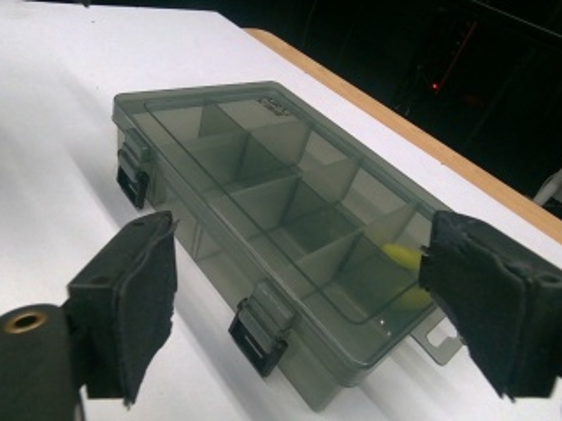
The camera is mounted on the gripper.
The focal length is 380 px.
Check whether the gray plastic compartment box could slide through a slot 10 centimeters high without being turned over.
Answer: yep
